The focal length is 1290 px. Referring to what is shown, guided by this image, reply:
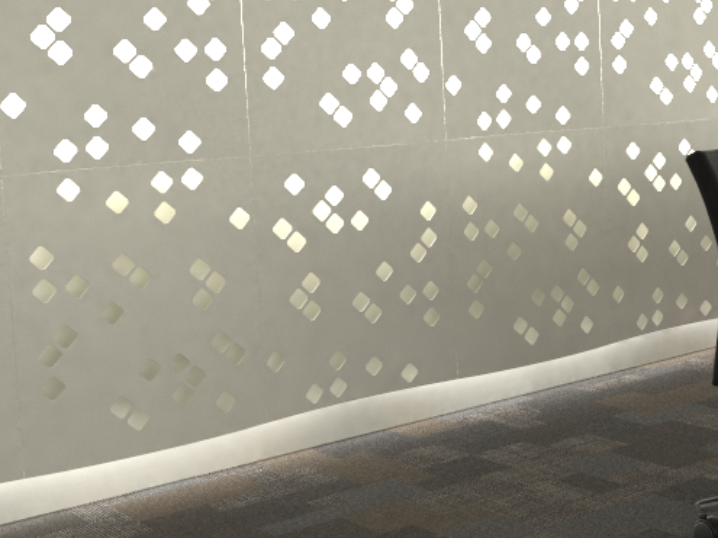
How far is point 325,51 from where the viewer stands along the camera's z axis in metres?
3.18

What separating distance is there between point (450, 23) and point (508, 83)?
27 cm

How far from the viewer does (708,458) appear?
299cm

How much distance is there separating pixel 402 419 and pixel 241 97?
100 cm

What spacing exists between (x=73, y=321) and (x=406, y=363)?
94cm

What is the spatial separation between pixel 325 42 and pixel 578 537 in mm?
1361

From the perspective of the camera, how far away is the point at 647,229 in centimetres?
389

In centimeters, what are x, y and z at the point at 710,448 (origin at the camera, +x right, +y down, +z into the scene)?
(84, 43, 307)

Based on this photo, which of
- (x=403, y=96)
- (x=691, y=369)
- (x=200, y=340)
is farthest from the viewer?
(x=691, y=369)

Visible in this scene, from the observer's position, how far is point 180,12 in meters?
2.96

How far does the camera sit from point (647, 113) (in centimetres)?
383

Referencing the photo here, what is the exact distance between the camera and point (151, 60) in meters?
2.94

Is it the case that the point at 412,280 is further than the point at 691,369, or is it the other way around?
the point at 691,369

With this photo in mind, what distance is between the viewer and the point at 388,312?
337cm

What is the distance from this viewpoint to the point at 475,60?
136 inches

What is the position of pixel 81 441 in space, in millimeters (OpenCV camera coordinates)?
(-604, 376, 2906)

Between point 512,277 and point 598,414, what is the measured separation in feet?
1.46

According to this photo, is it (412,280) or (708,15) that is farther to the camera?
(708,15)

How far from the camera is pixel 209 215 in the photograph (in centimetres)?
306

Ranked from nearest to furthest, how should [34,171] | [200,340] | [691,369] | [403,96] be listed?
[34,171] → [200,340] → [403,96] → [691,369]

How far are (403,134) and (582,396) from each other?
0.95m

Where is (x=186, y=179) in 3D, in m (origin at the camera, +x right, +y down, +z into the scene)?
(-0.41, -0.21, 3.07)

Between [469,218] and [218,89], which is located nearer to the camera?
[218,89]
